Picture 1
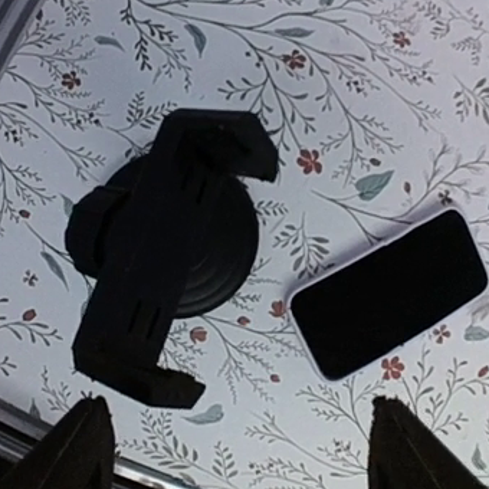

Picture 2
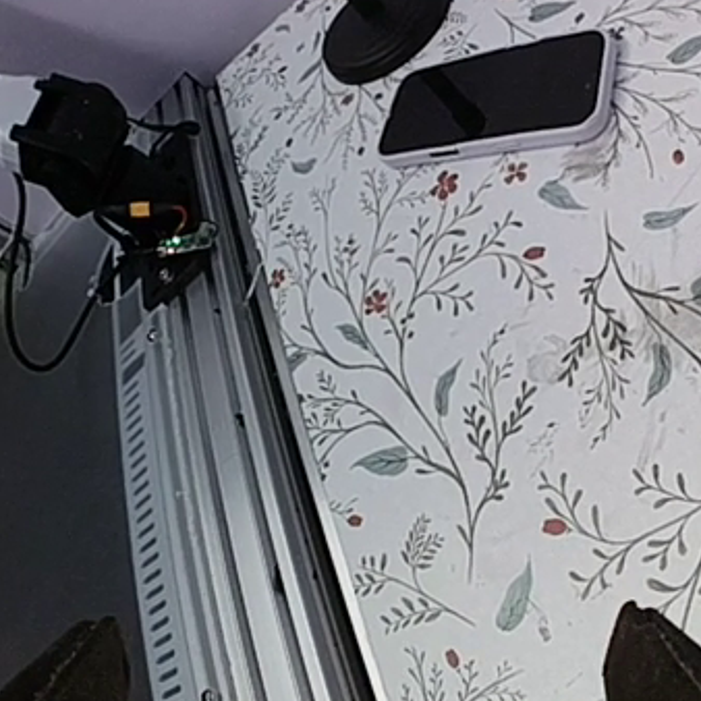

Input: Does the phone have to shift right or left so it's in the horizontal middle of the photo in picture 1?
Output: Left.
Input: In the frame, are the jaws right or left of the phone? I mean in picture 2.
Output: Left.
